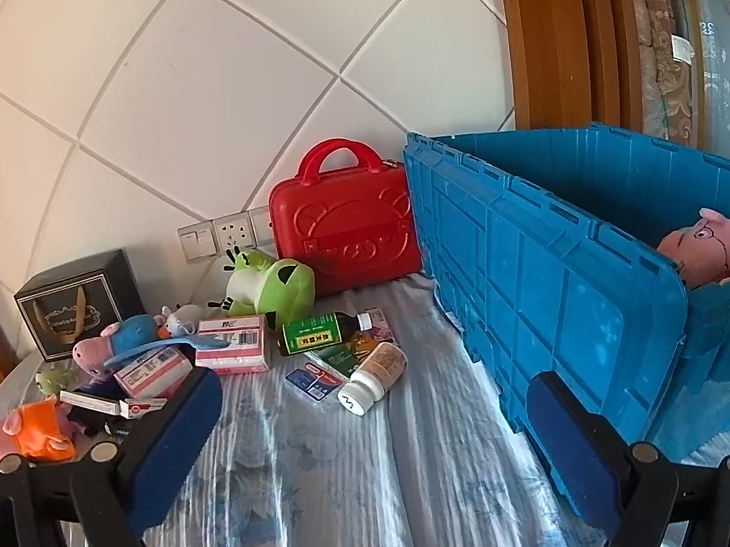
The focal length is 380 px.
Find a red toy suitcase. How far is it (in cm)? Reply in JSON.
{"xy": [346, 222], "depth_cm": 70.4}
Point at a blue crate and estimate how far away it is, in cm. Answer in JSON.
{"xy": [540, 228], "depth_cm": 24.4}
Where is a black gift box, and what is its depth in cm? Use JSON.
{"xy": [97, 284], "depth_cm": 61.0}
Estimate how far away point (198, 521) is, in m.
0.329
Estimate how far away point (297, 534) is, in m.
0.322
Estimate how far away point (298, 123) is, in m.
0.768
